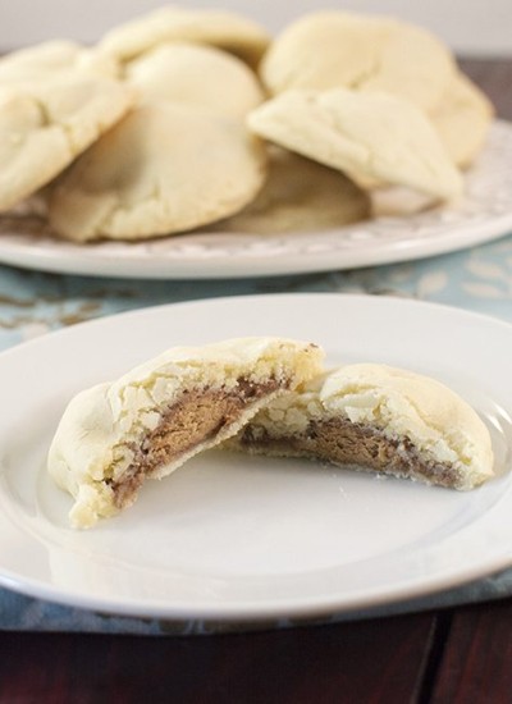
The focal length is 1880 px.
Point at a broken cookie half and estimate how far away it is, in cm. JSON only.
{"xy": [168, 417], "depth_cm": 44.5}
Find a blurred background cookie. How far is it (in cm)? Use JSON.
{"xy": [159, 176], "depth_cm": 60.3}
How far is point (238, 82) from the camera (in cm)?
66.4
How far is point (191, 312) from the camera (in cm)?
52.2
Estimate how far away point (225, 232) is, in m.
0.62
